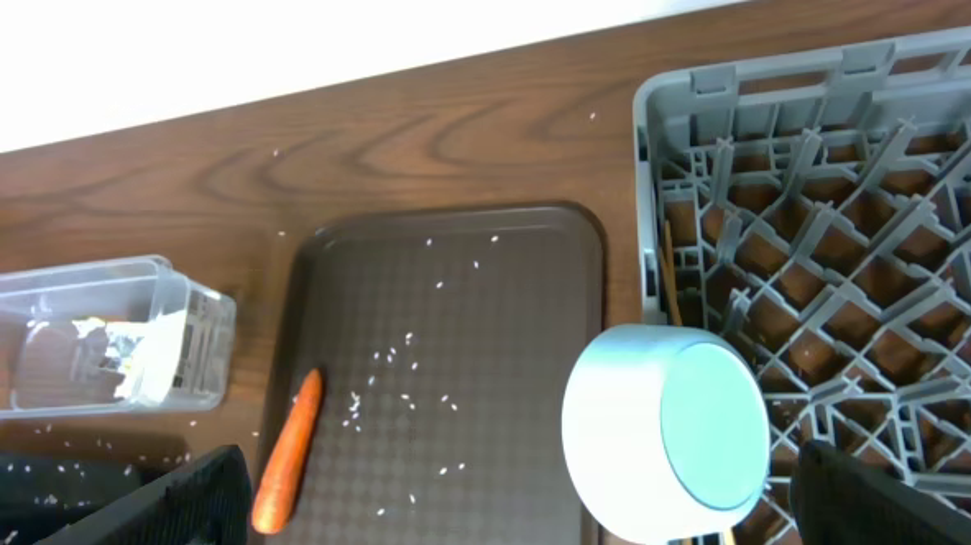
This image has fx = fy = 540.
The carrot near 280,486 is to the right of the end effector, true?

No

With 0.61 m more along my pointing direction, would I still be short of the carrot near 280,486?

No

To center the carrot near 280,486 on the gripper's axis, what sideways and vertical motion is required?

0.200 m to the left, 0.257 m down

